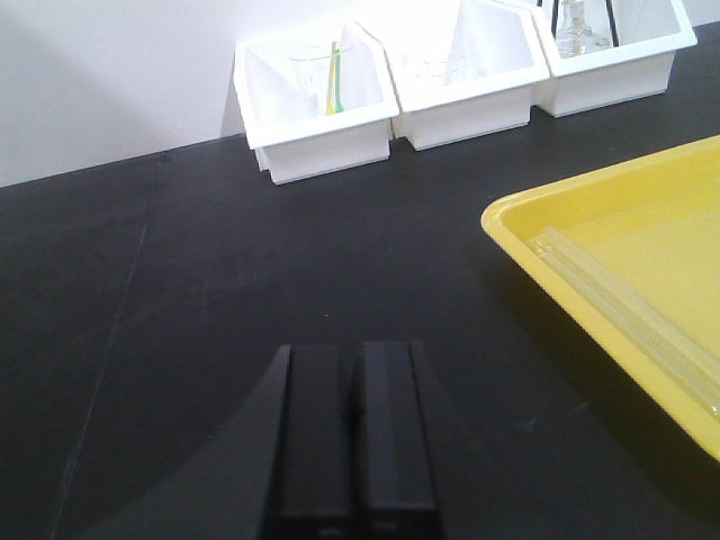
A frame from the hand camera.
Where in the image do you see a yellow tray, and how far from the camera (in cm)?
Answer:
528,219, 40 cm
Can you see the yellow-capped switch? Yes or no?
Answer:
no
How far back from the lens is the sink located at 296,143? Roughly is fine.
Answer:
There isn't a sink in this view.
